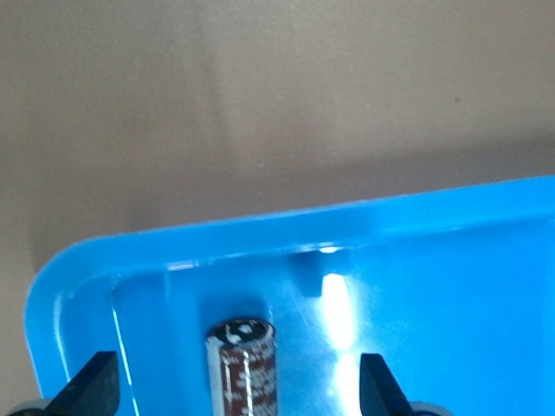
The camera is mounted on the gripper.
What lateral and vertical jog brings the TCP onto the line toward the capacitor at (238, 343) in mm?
left 0 mm / up 12 mm

